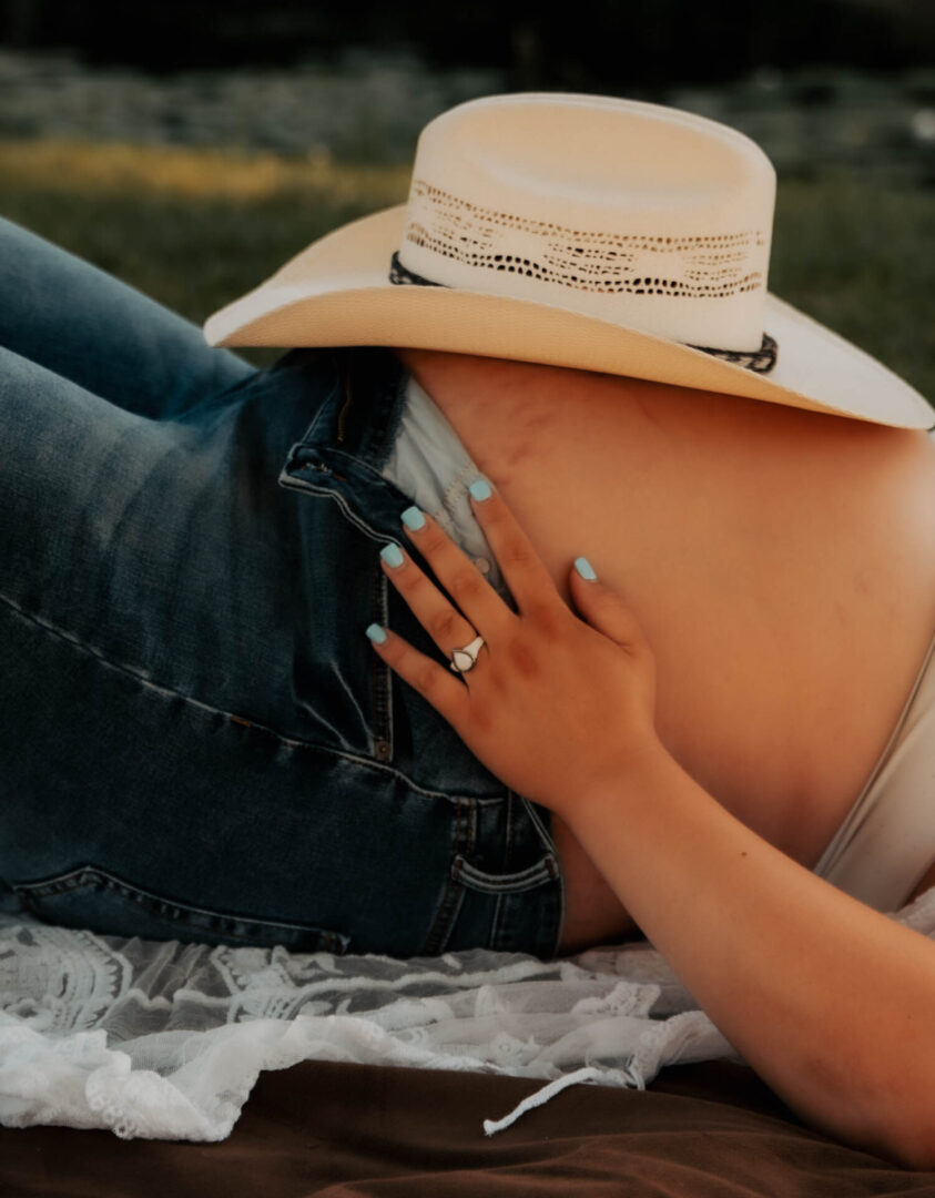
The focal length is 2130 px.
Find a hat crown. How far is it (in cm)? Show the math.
Location: (597, 211)
Edge pixels: (413, 171), (769, 251)
Size in pixels = √((769 - 413)² + (251 - 171)²) = 365 px
Actual size ≈ 19.0 cm
Depth = focal length · actual size / size in pixels = 2130 · 19.0 / 365 = 110.9 cm
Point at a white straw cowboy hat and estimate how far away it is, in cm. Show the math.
Location: (575, 260)
Edge pixels: (222, 308), (928, 404)
Size in pixels = √((928 - 222)² + (404 - 308)²) = 712 px
Actual size ≈ 37.1 cm
Depth = focal length · actual size / size in pixels = 2130 · 37.1 / 712 = 111.0 cm
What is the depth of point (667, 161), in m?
1.145
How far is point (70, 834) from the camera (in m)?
1.072
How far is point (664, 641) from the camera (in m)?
1.068
